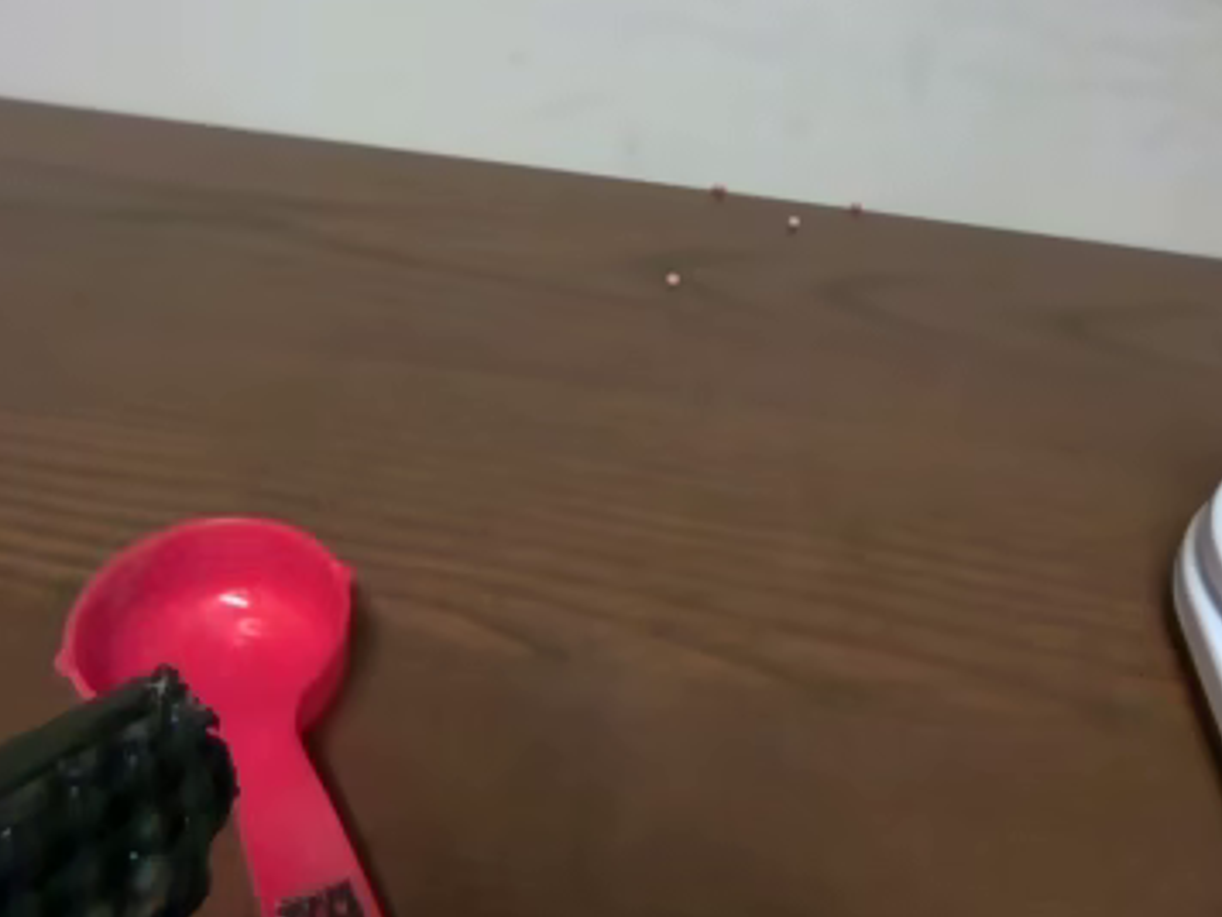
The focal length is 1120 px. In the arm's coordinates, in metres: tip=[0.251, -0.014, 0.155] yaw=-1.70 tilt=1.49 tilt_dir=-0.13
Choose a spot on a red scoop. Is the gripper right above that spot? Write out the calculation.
Red scoop: at (221, 654)
Where the gripper would land: below the image
Error right in the image ≈ -0.125 m
Error up in the image ≈ 0.146 m
Image right, in the arm's axes = (cos(yaw), sin(yaw)) = (cos(-1.70), sin(-1.70)) = (-0.129, -0.992)
Image up, in the arm's axes = (-sin(yaw), cos(yaw)) = (0.992, -0.129)
Move = error right * image right + error up * image up = -0.125 * (-0.129, -0.992) + 0.146 * (0.992, -0.129) = (0.161, 0.105) m
New position = tip + move = (0.251, -0.014) + (0.161, 0.105) = (0.412, 0.091) m
Distance to move = sqrt(0.161^2 + 0.105^2) = 0.192 m
Lined up (within 0.02 m)? 0.192 >= 0.02, so no
